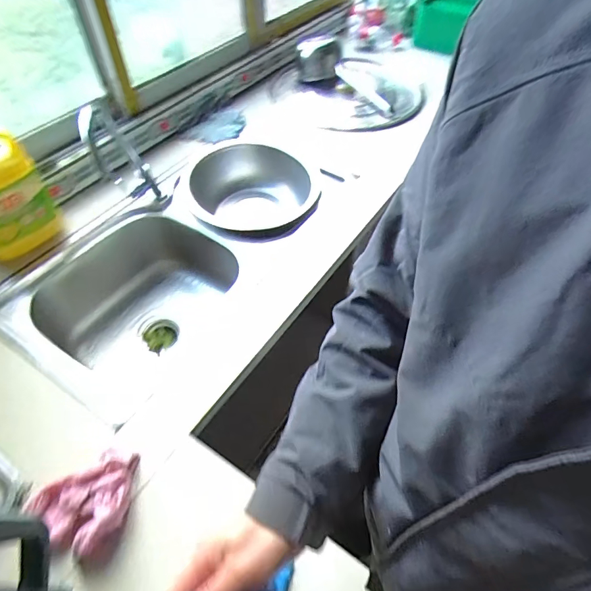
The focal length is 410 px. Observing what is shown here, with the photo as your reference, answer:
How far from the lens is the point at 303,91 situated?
1.342 m

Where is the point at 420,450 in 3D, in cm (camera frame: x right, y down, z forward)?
(7.4, 9.2, 24.5)

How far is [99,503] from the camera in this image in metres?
0.510

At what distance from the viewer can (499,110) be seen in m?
0.195

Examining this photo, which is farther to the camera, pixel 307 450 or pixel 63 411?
pixel 63 411

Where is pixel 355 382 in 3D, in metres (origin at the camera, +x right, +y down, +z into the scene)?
(0.054, 0.078, 0.370)

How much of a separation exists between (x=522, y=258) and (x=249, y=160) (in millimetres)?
955

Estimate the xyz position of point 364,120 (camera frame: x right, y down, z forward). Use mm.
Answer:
(203, -518, 1214)

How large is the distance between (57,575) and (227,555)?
1.006 feet

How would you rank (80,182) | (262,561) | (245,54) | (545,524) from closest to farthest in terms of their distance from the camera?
(545,524), (262,561), (80,182), (245,54)

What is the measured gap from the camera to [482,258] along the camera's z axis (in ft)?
0.669

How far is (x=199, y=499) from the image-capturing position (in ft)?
1.805

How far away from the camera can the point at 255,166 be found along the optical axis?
1.058m

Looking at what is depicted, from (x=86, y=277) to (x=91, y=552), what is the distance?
0.567 metres

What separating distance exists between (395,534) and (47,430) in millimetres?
533

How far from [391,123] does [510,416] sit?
114.3cm

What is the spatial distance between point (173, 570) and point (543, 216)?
1.820ft

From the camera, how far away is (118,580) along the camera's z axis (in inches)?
19.30

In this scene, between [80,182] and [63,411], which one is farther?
[80,182]

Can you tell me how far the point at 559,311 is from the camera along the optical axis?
16.9 centimetres

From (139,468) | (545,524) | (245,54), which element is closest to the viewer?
(545,524)

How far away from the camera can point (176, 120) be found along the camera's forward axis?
43.78 inches

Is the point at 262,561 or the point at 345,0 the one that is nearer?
the point at 262,561
